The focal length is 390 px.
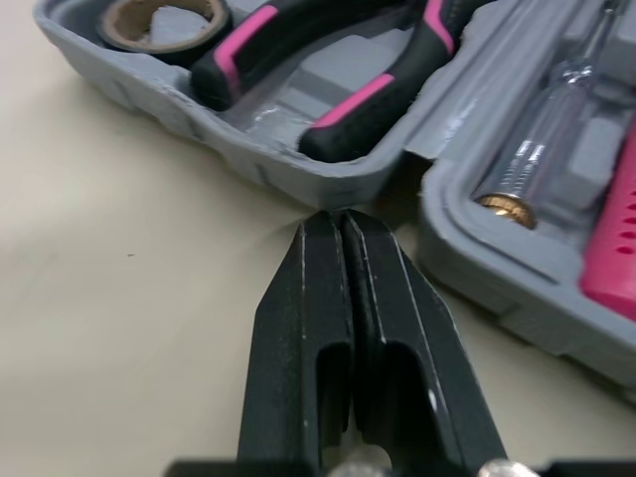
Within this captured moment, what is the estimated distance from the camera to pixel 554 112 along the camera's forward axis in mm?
96

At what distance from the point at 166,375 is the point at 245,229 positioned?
0.037m

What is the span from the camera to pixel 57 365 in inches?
3.22

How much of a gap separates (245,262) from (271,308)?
0.025 m

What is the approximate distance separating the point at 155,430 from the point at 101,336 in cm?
2.5

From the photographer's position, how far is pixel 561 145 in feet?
0.306

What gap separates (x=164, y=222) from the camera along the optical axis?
0.097m

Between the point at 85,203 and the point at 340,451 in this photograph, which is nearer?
the point at 340,451

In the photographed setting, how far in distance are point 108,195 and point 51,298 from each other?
1.14 inches

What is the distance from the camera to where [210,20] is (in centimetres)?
12.4

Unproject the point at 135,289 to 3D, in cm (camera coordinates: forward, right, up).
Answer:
(8.9, -4.3, -1.2)

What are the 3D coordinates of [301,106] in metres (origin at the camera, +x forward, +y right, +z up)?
(0.111, -0.005, 0.037)

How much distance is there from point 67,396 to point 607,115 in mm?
151

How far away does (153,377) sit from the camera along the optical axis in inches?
3.11

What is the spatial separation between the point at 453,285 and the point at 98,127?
0.108 m

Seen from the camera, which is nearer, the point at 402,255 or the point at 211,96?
the point at 402,255

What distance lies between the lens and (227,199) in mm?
100

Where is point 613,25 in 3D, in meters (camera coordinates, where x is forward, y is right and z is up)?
(0.114, 0.087, 0.063)

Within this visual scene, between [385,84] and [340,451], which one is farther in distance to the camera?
[385,84]

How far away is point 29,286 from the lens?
9.2 cm

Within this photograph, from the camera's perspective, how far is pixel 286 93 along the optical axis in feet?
0.374
